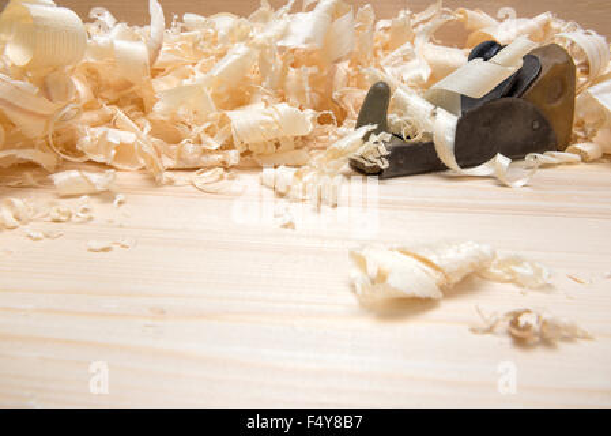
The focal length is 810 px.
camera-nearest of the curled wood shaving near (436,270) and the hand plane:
the curled wood shaving
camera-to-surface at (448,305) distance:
489 mm
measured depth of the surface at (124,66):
698 mm
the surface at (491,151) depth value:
689 mm
